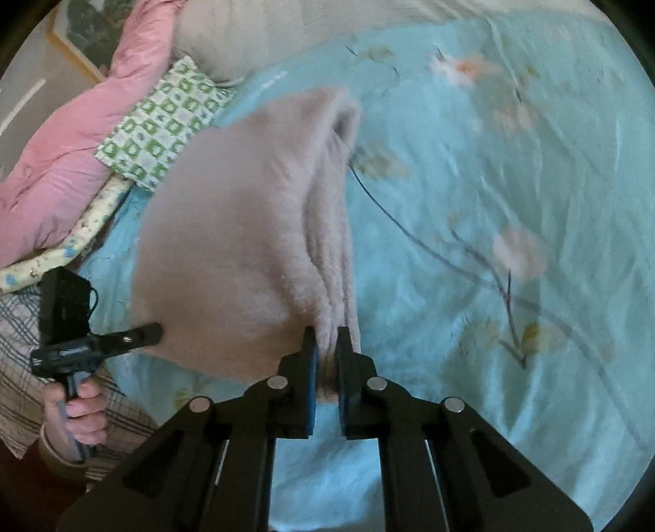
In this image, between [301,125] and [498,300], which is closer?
[498,300]

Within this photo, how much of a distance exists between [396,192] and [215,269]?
0.415 feet

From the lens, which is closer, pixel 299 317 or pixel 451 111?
pixel 299 317

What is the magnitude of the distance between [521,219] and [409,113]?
0.148 metres

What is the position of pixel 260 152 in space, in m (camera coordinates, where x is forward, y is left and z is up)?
(0.166, 0.048, 0.089)

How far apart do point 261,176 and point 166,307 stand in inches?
4.64

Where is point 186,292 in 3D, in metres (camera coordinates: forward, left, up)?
(0.154, 0.095, -0.013)

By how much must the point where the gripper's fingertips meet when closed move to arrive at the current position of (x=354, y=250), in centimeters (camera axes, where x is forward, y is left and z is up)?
(2.2, -1.6, 5.0)

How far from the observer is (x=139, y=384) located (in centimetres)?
21.4

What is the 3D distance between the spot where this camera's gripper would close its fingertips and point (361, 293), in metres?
0.032

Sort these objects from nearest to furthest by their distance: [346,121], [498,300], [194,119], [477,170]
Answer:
1. [498,300]
2. [477,170]
3. [346,121]
4. [194,119]

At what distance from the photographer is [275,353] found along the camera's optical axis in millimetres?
118

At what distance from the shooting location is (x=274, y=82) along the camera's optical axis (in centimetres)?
38.3

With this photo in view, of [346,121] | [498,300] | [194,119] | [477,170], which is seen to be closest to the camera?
[498,300]

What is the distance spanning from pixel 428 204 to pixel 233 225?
0.399 ft

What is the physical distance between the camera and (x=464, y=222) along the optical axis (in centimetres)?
12.4

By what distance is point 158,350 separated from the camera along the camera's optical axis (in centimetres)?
16.4

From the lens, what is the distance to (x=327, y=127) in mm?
161

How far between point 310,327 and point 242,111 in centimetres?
45.7

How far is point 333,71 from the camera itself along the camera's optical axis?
0.968ft

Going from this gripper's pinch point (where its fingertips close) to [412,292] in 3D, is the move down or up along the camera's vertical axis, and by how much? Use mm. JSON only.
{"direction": "up", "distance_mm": 26}

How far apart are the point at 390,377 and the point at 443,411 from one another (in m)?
0.047

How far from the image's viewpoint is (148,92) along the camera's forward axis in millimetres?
361

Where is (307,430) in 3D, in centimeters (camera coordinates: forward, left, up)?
(6.5, 0.6, -4.7)

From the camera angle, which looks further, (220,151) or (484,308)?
(220,151)

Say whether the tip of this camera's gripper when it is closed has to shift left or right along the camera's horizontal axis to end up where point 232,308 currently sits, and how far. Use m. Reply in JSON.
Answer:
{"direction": "left", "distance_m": 0.054}

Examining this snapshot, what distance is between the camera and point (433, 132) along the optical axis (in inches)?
6.56
